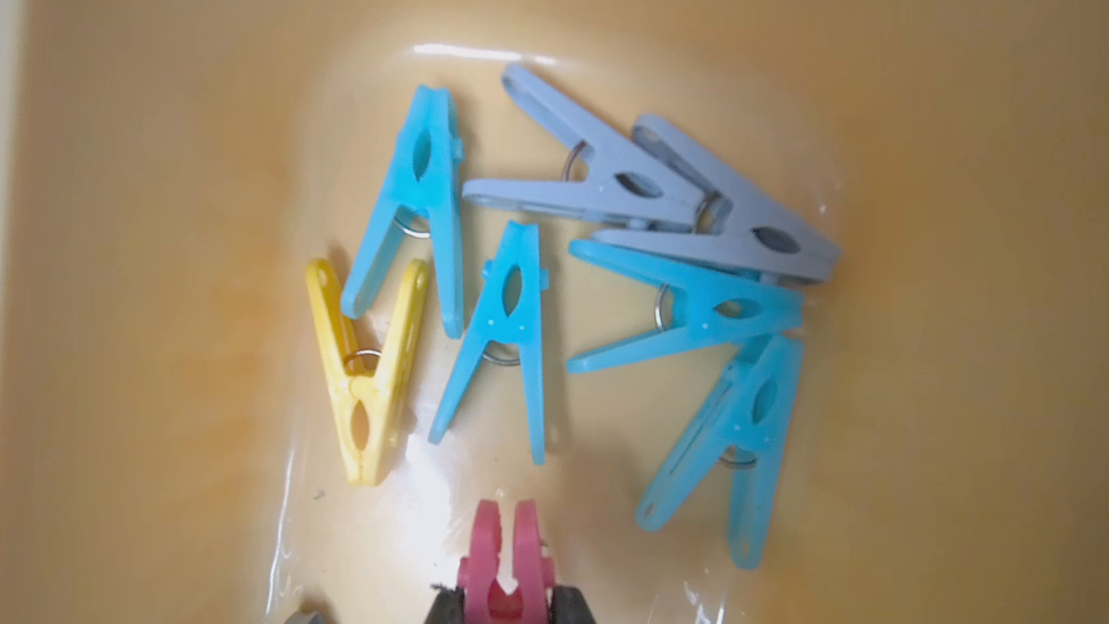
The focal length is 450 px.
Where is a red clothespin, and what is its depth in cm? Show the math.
Position in the image: (506, 620)
Opposite edges: (464, 614), (548, 614)
Apparent size = 548 - 464 = 84 px
Actual size ≈ 1.6 cm
Depth = focal length · actual size / apparent size = 450 · 1.6 / 84 = 8.6 cm
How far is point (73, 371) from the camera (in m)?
0.076
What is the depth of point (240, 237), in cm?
10.5
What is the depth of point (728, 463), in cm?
11.6
